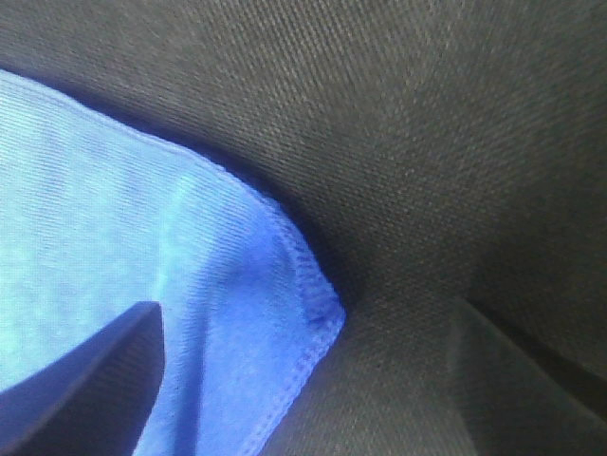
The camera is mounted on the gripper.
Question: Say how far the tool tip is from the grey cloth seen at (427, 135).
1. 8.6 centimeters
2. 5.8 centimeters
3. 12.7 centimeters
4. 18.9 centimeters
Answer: 2

